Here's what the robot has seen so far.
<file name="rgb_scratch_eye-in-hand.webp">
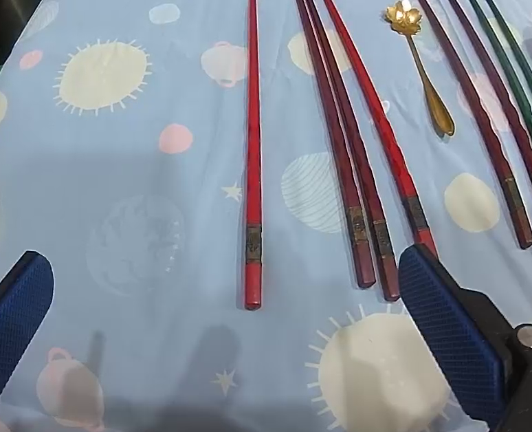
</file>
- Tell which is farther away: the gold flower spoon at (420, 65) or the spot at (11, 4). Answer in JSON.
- {"estimate": "spot at (11, 4)"}
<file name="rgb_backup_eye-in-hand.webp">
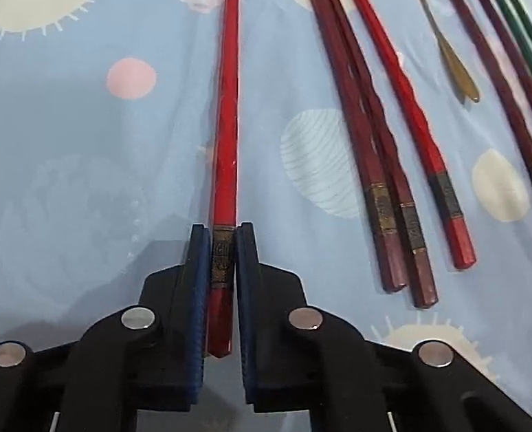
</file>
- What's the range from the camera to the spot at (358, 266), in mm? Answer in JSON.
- {"estimate_mm": 147}
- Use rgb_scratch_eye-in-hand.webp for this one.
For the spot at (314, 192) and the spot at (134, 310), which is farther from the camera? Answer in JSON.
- {"estimate": "spot at (314, 192)"}
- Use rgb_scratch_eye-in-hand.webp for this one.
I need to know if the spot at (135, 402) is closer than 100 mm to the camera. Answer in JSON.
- {"estimate": false}
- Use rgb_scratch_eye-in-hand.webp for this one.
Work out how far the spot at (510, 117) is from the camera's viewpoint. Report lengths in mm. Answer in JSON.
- {"estimate_mm": 237}
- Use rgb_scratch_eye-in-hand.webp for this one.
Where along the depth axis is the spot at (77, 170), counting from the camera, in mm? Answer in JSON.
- {"estimate_mm": 217}
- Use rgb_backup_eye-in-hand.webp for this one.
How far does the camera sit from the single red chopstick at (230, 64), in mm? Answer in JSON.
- {"estimate_mm": 161}
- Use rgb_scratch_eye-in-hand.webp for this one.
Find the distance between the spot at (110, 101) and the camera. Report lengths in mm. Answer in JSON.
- {"estimate_mm": 238}
